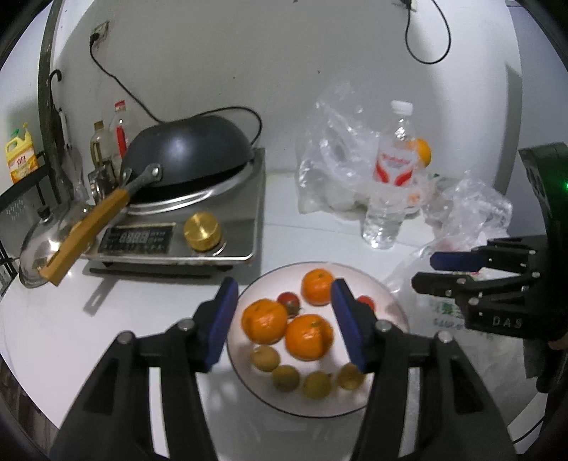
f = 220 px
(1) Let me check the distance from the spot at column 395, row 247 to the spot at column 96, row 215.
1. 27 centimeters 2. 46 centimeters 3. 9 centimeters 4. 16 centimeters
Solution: 2. 46 centimeters
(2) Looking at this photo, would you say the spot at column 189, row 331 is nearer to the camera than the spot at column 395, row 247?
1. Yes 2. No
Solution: 1. Yes
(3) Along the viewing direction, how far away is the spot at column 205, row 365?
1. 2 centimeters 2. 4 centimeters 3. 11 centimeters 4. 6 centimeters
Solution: 4. 6 centimeters
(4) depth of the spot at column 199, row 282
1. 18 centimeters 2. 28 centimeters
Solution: 2. 28 centimeters
